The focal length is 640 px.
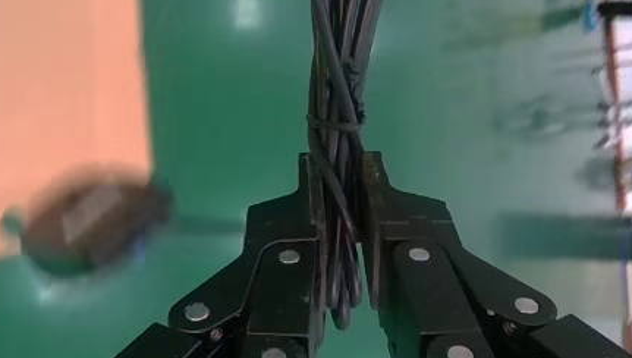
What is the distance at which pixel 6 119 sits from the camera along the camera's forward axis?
0.463m

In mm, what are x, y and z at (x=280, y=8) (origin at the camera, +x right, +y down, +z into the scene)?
(-42, -203, 755)

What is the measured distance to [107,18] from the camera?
1.744ft

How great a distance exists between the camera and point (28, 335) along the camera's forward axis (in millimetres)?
541

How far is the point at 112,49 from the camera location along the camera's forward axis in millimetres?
536

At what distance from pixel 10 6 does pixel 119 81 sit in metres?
0.106

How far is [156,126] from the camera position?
58.3 cm

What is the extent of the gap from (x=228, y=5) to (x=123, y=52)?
167mm

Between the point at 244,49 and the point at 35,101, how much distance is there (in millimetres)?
270

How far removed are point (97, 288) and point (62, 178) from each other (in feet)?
0.438

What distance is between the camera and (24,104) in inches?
18.65

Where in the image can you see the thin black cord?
[345, 30]

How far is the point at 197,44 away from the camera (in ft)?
2.084

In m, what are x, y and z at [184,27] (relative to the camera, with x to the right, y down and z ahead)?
(-0.129, -0.148, 0.619)

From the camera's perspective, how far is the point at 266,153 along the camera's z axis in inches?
28.63
